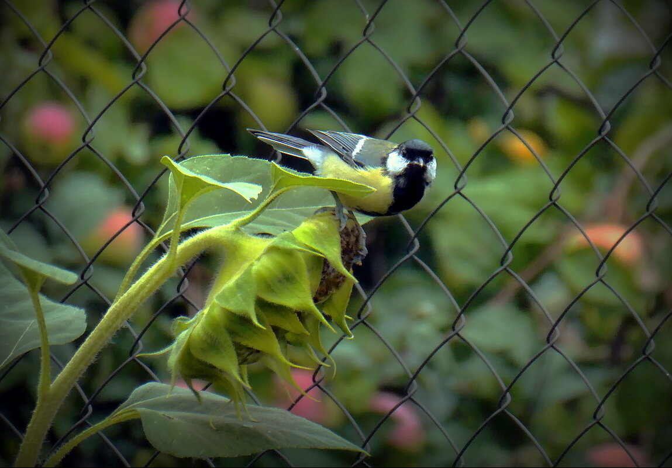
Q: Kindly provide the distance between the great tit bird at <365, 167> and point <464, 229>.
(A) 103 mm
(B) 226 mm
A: B
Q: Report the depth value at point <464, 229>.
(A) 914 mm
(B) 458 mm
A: A
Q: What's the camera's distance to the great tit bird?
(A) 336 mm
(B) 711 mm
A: B
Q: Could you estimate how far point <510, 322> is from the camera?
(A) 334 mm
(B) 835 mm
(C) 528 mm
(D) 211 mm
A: B
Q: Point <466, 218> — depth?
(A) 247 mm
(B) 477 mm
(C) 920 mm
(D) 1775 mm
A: C
